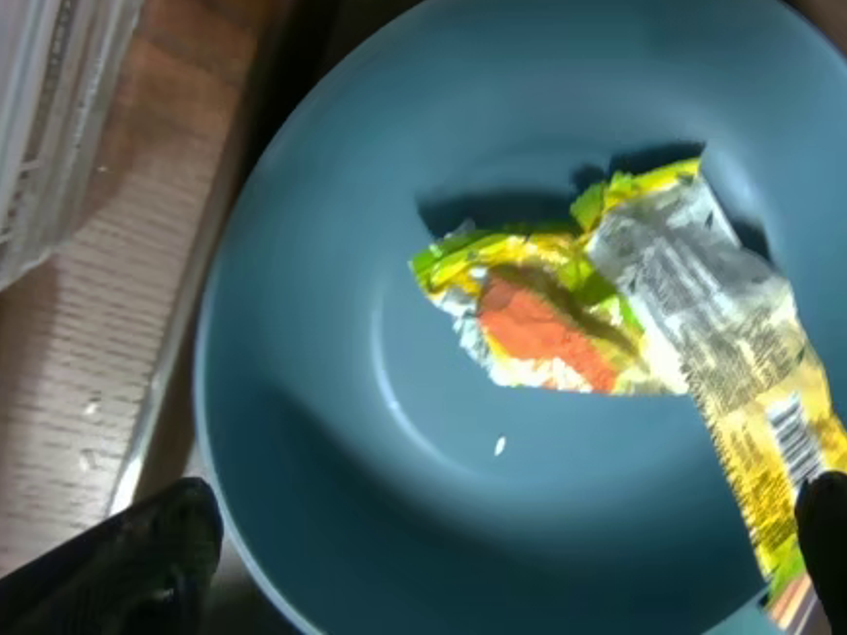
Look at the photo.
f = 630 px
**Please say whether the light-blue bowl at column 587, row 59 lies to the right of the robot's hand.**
Yes

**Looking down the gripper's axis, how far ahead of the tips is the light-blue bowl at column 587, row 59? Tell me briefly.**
116 mm ahead.

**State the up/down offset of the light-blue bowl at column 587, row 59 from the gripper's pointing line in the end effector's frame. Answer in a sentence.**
Go 51 mm up.

